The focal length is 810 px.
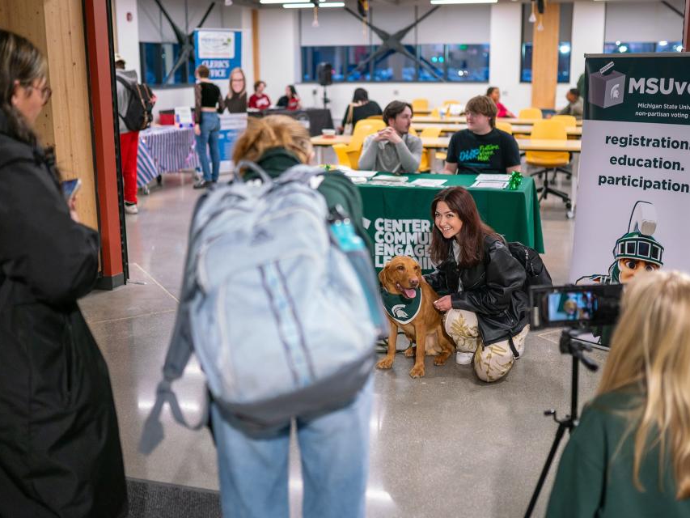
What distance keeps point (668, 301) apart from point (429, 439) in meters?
1.91

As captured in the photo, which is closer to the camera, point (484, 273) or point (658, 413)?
point (658, 413)

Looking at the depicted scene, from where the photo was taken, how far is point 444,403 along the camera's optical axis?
3615 mm

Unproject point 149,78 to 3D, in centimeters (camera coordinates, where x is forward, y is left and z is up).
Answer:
(1505, 364, 335)

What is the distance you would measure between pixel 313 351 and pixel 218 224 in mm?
315

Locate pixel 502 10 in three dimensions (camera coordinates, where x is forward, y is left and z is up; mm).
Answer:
(16517, -3242, 5095)

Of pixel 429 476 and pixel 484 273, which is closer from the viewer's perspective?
pixel 429 476

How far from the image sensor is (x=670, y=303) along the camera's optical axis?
1.47 metres

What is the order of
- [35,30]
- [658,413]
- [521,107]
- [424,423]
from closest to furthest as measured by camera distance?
[658,413]
[424,423]
[35,30]
[521,107]

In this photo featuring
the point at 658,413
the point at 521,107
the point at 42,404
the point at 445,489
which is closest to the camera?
the point at 658,413

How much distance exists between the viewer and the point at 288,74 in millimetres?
18083

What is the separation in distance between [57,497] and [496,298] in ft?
7.30

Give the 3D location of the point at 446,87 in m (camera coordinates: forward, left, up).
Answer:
(17.55, -2.22, 3.73)

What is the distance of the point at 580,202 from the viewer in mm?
4073

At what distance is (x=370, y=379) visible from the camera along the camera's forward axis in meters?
1.69

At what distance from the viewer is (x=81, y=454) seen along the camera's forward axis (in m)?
2.17

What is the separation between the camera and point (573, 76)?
16.4 metres

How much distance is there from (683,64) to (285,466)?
9.28 ft

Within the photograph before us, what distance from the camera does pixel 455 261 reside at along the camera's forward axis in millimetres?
3928

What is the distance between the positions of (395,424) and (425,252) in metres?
1.60

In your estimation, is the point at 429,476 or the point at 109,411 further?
the point at 429,476

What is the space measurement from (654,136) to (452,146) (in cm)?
200

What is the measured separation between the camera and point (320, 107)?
1828 cm
